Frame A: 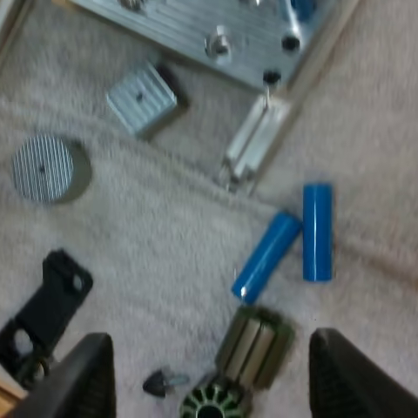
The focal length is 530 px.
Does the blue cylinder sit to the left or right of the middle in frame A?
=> right
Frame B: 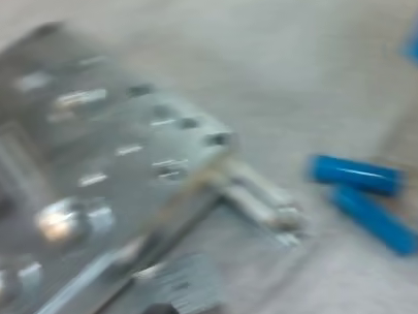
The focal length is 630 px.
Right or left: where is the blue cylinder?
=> right
